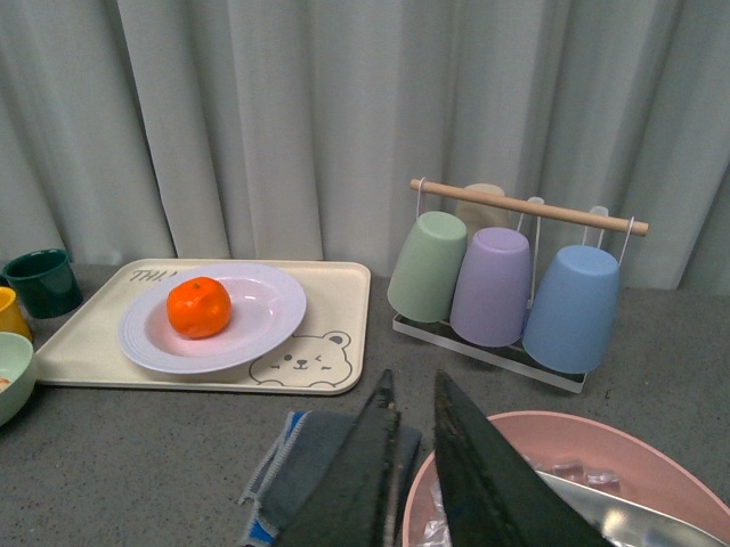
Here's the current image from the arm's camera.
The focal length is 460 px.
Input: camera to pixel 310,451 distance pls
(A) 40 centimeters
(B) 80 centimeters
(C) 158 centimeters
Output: (A)
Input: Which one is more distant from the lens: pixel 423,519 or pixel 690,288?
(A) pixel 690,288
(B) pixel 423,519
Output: (A)
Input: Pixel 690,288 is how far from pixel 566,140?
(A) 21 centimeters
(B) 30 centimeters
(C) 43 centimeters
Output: (B)
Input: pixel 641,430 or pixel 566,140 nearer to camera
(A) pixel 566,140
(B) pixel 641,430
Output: (B)
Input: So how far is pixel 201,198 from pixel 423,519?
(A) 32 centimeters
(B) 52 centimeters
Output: (B)
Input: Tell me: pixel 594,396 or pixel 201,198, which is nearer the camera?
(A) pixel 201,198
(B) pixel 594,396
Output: (B)
